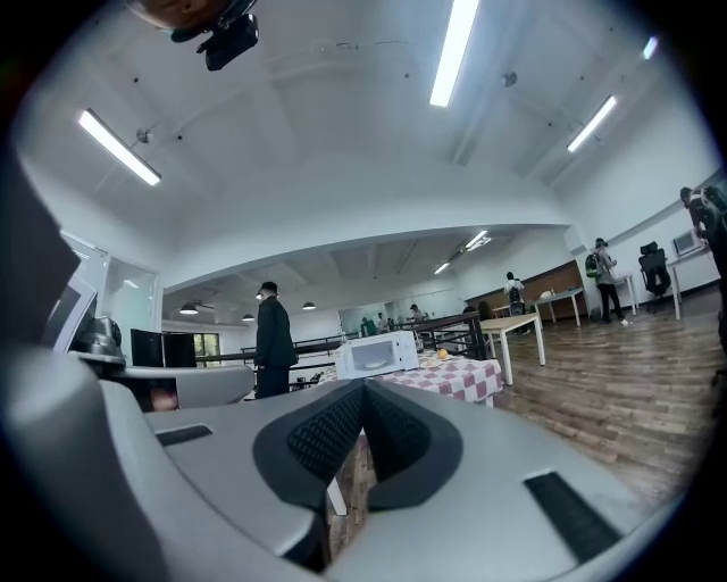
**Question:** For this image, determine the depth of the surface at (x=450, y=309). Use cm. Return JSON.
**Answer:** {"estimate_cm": 507.9}

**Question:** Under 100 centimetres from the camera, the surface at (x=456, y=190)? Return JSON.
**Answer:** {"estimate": false}

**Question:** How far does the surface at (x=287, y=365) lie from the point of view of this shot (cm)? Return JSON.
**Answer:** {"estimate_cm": 136.6}

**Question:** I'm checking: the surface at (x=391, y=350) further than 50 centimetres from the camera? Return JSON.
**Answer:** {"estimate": true}

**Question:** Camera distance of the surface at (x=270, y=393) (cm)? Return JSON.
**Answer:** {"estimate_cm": 124.6}

